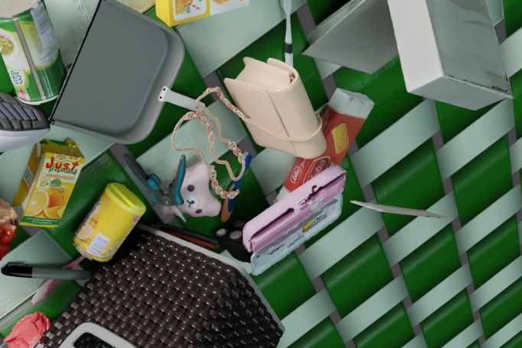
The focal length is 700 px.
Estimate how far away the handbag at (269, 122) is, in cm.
100.8
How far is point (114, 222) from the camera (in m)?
0.991
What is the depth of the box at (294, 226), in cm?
117.0
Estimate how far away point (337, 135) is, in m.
1.151
